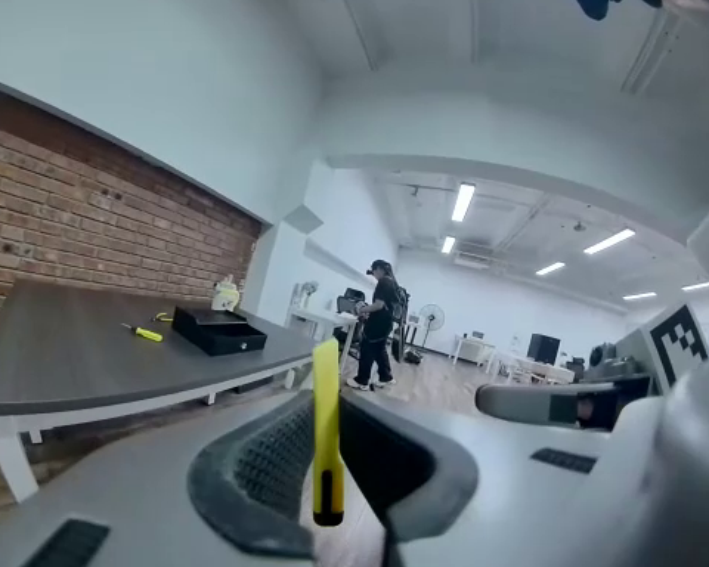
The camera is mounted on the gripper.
foreground pick, pixel (257, 99) vs pixel (353, 322) ... Pixel (257, 99)
foreground pick, pixel (374, 101) vs pixel (135, 180) ... Pixel (135, 180)
foreground pick, pixel (520, 201) vs pixel (154, 205) ... Pixel (154, 205)
pixel (488, 340) z distance from camera ... 5.7 metres
d(pixel (257, 99), pixel (520, 201)) ... 4.0 metres
